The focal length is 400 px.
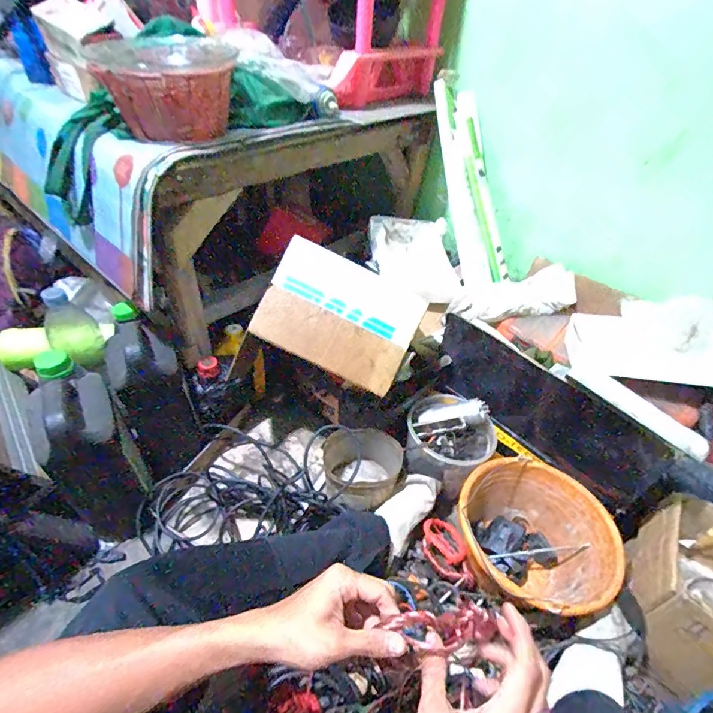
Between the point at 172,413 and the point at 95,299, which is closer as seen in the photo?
the point at 172,413

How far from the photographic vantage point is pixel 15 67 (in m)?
0.96

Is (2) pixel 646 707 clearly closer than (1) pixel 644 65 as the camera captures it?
Yes

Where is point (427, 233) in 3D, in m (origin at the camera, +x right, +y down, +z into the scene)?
(0.183, -0.316, 1.036)

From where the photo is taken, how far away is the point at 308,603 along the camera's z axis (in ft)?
1.14

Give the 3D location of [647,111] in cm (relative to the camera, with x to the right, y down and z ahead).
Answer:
(54.8, -46.1, 75.5)

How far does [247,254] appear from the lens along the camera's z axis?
0.85 meters

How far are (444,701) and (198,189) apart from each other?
70.4 centimetres

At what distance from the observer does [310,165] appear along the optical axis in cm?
79.2

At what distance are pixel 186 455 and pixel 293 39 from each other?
0.91m

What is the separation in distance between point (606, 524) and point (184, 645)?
668 millimetres

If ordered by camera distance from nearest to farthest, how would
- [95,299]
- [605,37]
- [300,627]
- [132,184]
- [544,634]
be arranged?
[300,627] → [132,184] → [544,634] → [605,37] → [95,299]

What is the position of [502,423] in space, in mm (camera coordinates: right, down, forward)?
(292, 135, 803)

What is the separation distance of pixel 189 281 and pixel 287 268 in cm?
21.7

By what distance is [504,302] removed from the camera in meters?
0.92

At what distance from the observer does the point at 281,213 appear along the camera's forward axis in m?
0.84

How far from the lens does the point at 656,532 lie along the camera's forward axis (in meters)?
0.65

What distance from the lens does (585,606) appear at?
1.890 feet

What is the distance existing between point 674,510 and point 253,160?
0.91 meters

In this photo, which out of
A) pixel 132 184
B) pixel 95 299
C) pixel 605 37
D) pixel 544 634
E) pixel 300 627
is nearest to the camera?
pixel 300 627

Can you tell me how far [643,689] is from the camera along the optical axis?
24.10 inches

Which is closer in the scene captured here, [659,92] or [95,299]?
[659,92]

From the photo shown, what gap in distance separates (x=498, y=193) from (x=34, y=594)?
1.23 m
